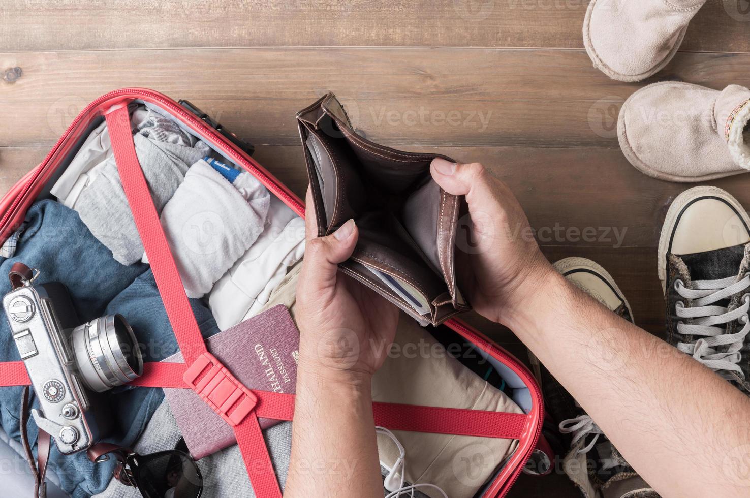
**What's the camera's distance to the camera lens near (106,352)?**
About 45.1 cm from the camera.

**Which lies at a shorter distance from the camera: point (587,40) or the red strap buckle?**
The red strap buckle is closer to the camera.

**Based on this photo, what's the distance between the red strap buckle near (220,389) and point (1,235)?**
23.6 cm

**How far is point (514,253) from me, looking through this camera?**
Somewhere near 45.9 cm.

**Please tell me the depth of point (1,235) as seen from the camera.**
Somewhere near 48.9 cm.

**How far does point (415,361) lie from the point of view of this shot?**
About 48.2 cm from the camera.

**Can you measure point (587,40) to point (514,253)?**
I'd say 31.5 cm.

**Quick check: how far is point (415,361) from the camera lens near (106,352)?**
About 25.3 cm apart.

